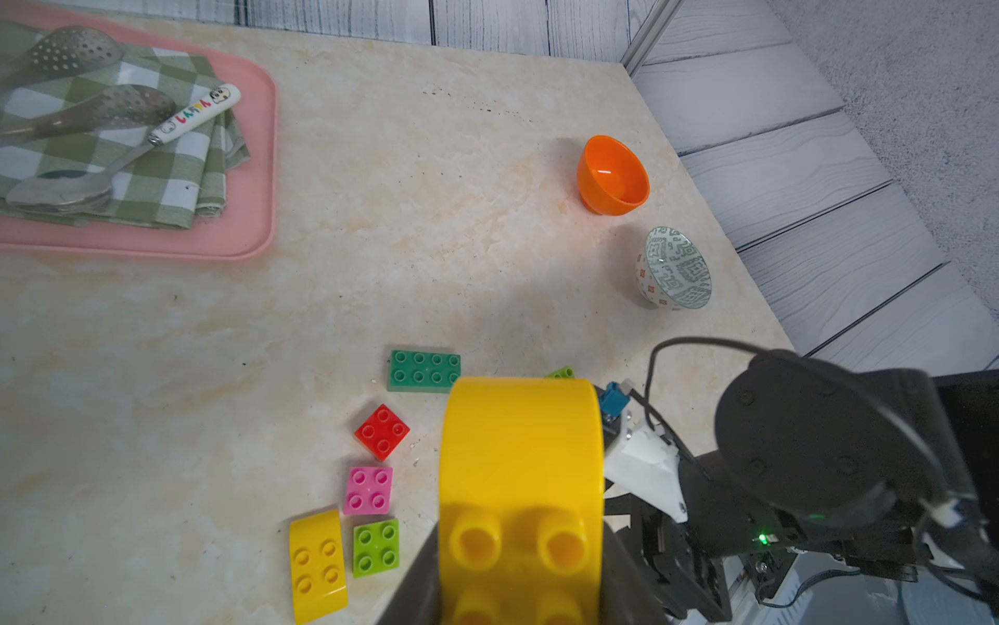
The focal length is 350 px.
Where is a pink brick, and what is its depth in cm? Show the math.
Pixel: (369, 483)
Endpoints: (346, 490), (390, 491)
Apparent size = √((390 - 346)² + (491 - 490)²) = 44 px
True size ≈ 3.2 cm
Distance from the camera = focal length · true size / apparent size = 350 · 3.2 / 44 = 25.5 cm
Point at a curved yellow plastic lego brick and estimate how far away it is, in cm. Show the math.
Pixel: (522, 448)
Endpoints: (440, 500), (602, 502)
Apparent size = √((602 - 440)² + (502 - 500)²) = 162 px
True size ≈ 3.2 cm
Distance from the camera = focal length · true size / apparent size = 350 · 3.2 / 162 = 6.9 cm
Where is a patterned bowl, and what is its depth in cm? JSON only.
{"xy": [671, 267], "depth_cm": 50.7}
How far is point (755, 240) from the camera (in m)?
0.65
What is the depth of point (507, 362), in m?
0.37
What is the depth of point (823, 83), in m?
0.54
